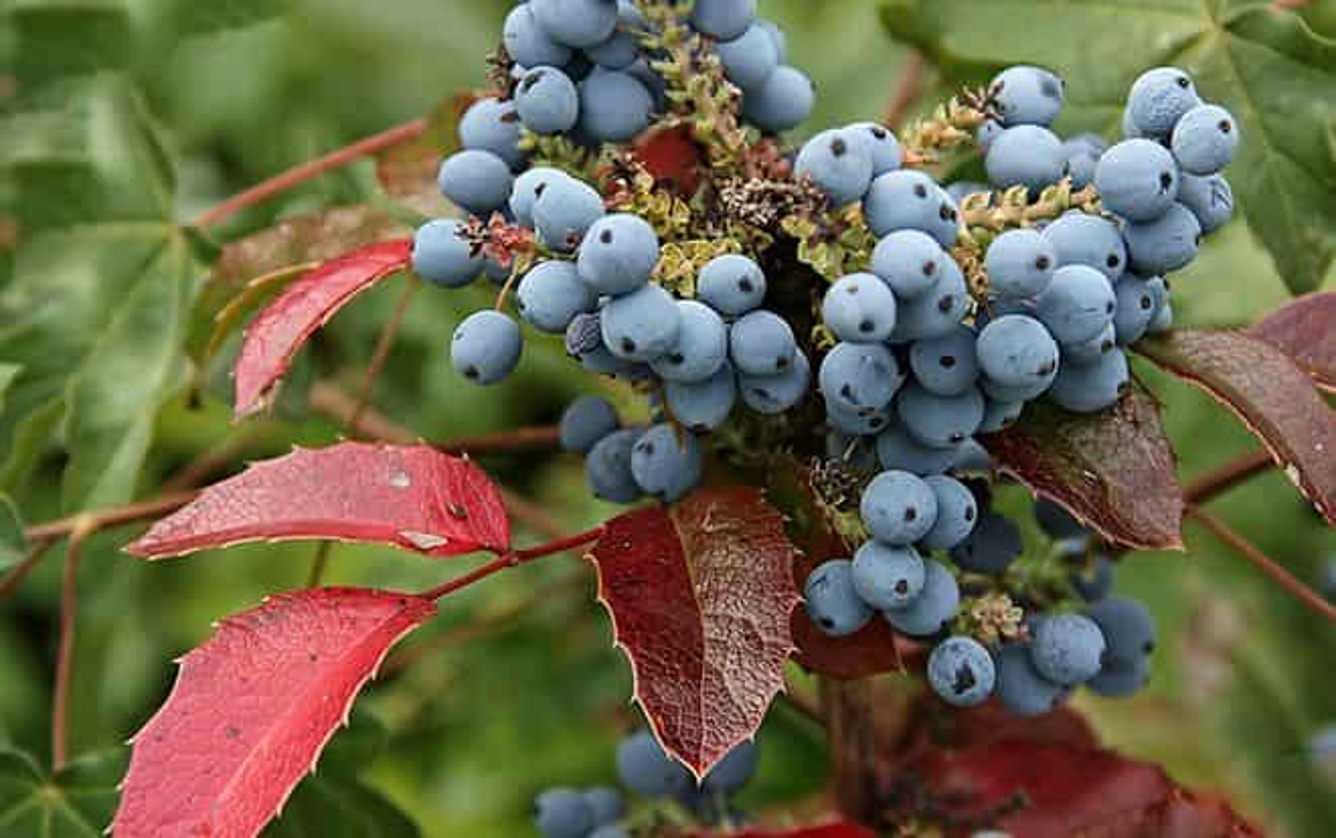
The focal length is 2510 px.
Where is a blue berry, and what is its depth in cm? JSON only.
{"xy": [940, 415], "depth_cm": 26.4}
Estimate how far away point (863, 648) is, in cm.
28.0
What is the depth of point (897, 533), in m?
0.265
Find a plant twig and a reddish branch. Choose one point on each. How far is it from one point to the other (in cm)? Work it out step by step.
Plant twig: pixel (67, 646), depth ≈ 32.9 cm
Reddish branch: pixel (310, 171), depth ≈ 34.8 cm
Gap across the image ≈ 7.1 cm
Depth gap = 34.8 - 32.9 = 1.9 cm
Total distance = √(gap across the image² + depth gap²) = √(7.1² + 1.9²) = 7.3 cm
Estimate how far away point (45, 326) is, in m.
0.364
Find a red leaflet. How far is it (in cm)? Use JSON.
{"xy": [345, 503], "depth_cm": 27.7}
